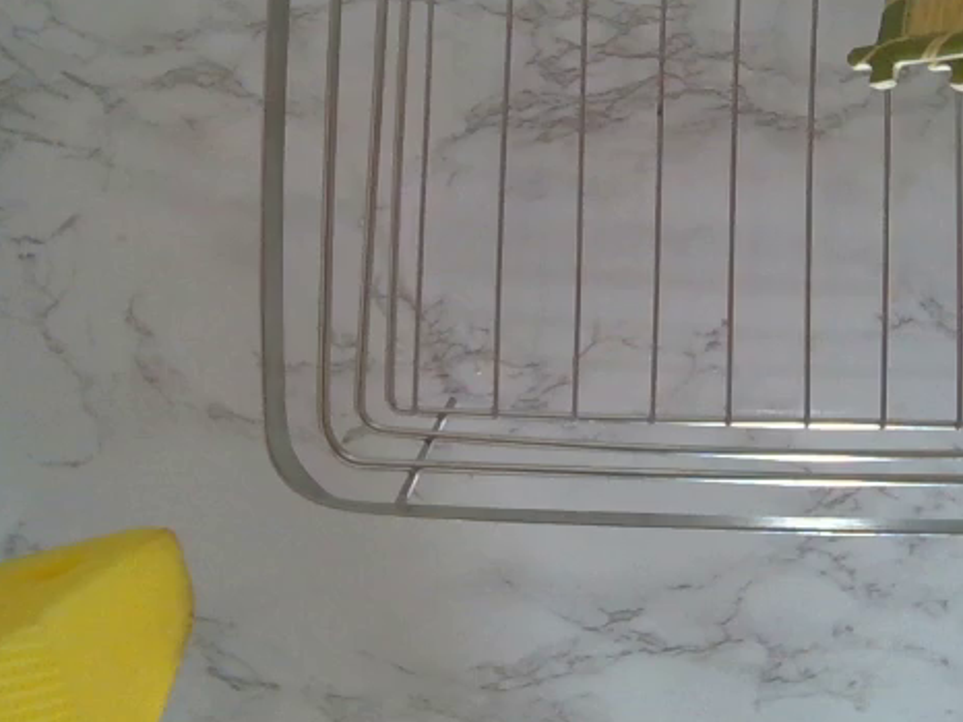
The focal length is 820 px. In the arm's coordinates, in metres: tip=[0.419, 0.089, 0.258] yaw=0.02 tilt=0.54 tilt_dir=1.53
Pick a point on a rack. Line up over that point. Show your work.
Rack: at (678, 278)
Spot straight below the gripper: (572, 409)
Gap right in the image ≈ 0.044 m
Gap up in the image ≈ 0.054 m
Image right, in the arm's axes = (cos(yaw), sin(yaw)) = (cos(0.02), sin(0.02)) = (1.000, 0.020)
Image up, in the arm's axes = (-sin(yaw), cos(yaw)) = (-0.020, 1.000)
Move = gap right · image right + gap up · image up = 0.044 · (1.000, 0.020) + 0.054 · (-0.020, 1.000) = (0.043, 0.055) m
Goal = tip + move = (0.419, 0.089) + (0.043, 0.055) = (0.462, 0.144) m
Length of the move = √(0.043² + 0.055²) = 0.070 m
Lined up already (within 0.02 m)? 0.070 ≥ 0.02, so no
